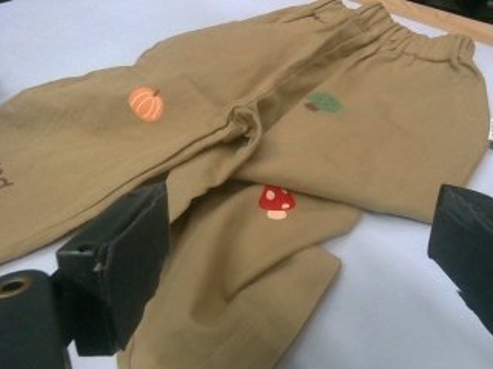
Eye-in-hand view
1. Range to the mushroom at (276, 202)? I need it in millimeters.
It's 212 millimeters away.
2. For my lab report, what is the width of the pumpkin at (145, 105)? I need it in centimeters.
Close to 2.9 centimeters.
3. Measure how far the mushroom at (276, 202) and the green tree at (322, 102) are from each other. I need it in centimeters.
They're about 10.3 centimeters apart.
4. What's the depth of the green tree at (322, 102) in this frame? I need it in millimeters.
About 269 millimeters.
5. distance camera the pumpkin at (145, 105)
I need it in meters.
0.266 meters.
